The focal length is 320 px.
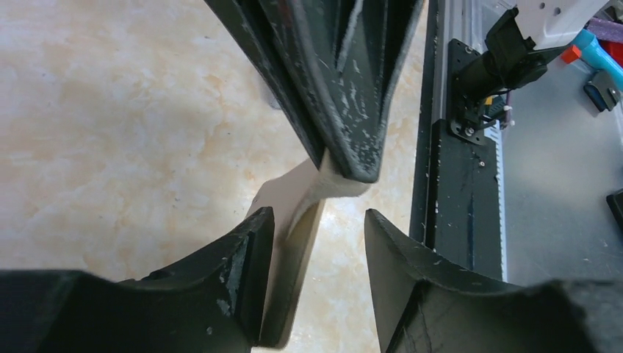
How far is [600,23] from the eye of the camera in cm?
74.4

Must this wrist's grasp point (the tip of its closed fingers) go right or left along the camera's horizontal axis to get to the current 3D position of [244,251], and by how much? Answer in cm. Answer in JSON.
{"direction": "left", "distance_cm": 2.1}

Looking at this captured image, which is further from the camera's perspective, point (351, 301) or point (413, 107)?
point (413, 107)

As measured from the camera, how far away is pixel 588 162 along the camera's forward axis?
2.030 feet

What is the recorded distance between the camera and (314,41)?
8.6cm

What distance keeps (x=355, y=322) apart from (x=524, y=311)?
0.322 meters

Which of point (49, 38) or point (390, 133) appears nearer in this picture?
point (49, 38)

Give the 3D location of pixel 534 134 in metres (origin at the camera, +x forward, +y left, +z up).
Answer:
(0.572, -0.396, 0.076)

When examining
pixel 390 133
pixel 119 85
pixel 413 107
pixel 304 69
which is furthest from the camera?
pixel 413 107

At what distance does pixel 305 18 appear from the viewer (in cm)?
8.2

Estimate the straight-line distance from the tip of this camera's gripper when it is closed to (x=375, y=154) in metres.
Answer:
0.056

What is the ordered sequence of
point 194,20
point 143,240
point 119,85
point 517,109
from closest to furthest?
1. point 143,240
2. point 119,85
3. point 194,20
4. point 517,109

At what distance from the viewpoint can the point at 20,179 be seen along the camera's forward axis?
0.252 metres

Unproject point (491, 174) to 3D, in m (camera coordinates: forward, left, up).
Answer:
(0.485, -0.269, 0.003)

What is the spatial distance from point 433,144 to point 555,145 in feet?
0.985

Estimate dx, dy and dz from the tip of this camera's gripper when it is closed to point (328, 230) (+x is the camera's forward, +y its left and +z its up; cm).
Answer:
(20.1, -1.3, -4.0)

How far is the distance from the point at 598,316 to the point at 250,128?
341 millimetres

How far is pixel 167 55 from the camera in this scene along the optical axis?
0.336 m

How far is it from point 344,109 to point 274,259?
0.238 feet

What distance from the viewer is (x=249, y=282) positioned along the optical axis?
9.7cm

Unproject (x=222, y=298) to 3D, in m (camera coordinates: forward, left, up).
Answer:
(0.072, 0.021, -0.028)

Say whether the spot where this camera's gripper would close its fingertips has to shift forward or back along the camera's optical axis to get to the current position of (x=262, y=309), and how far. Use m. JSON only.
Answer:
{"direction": "back", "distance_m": 0.029}

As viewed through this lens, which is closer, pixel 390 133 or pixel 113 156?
pixel 113 156

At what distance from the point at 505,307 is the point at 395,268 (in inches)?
1.77

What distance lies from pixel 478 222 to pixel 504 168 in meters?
0.124

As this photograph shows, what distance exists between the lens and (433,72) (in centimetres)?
52.1

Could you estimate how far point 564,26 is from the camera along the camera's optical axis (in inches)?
13.86
